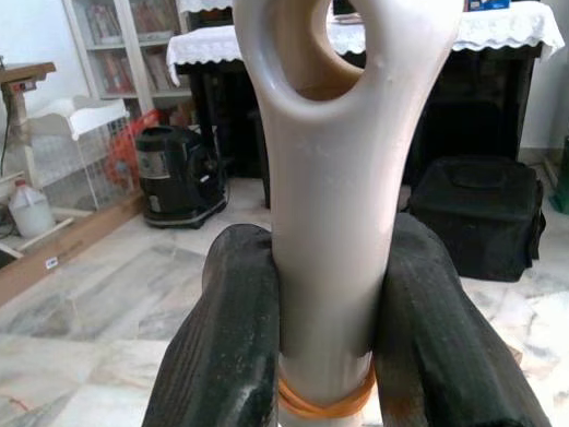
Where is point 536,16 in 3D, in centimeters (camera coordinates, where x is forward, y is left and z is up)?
(140.1, -79.9, 62.3)

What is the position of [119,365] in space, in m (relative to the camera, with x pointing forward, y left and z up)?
(1.190, 0.442, -0.407)

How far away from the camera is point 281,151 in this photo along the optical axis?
6.7cm

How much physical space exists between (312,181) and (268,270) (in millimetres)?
19

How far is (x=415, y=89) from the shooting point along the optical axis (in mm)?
64

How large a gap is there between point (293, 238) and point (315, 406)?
3.9cm

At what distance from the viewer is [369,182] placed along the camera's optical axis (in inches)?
2.64

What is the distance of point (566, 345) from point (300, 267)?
1285 millimetres

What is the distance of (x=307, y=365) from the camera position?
84mm

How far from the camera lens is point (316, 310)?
0.077m

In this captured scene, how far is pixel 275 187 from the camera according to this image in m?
0.072

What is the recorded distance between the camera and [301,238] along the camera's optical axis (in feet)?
0.231

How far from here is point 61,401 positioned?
1103 mm

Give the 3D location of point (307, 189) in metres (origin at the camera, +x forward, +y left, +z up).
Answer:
(0.066, -0.003, 0.004)

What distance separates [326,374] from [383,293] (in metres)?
0.020

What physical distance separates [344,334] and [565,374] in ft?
3.916

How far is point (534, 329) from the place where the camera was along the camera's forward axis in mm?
1156
